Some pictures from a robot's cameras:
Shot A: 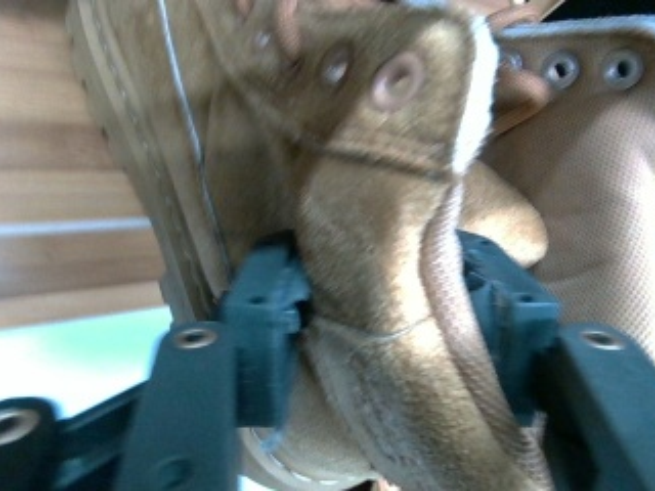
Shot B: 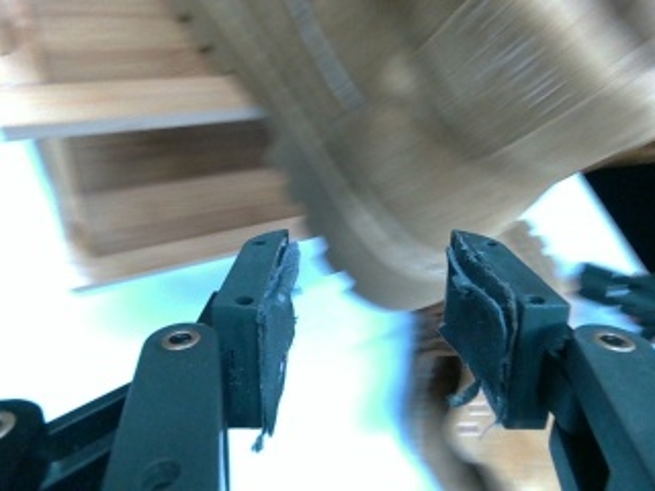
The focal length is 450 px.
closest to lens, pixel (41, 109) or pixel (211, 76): Pixel (41, 109).
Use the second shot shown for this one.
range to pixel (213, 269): 37.3 cm.
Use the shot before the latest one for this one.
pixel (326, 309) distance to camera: 8.6 cm.
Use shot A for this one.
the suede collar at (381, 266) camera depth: 7.7 cm.
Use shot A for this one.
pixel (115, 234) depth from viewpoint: 34.4 cm.
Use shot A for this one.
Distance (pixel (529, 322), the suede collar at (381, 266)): 2.7 cm.
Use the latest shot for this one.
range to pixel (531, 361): 7.6 cm.
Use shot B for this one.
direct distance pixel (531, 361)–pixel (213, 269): 32.5 cm.
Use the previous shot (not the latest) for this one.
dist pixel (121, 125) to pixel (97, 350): 21.2 cm.
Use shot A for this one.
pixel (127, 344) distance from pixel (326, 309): 28.9 cm.
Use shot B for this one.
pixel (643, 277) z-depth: 43.4 cm.
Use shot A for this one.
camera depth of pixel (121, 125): 16.6 cm.
